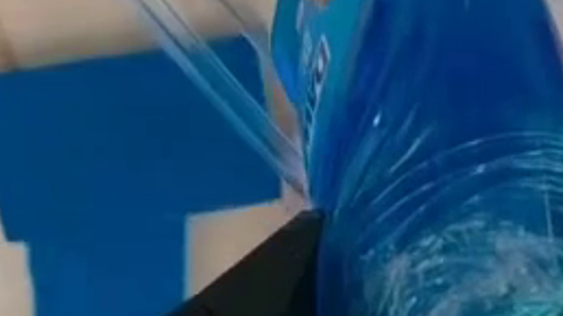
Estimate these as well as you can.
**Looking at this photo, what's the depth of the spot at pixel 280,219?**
Approximately 27.9 cm

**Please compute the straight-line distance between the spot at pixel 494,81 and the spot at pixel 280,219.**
Approximately 19.8 cm

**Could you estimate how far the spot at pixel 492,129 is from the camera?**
Approximately 8.3 cm

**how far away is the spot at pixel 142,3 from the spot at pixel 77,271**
Approximately 10.7 cm

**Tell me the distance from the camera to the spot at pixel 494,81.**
Approximately 8.6 cm

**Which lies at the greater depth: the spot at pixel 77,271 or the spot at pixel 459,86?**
The spot at pixel 77,271

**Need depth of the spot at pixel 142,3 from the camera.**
Approximately 24.6 cm

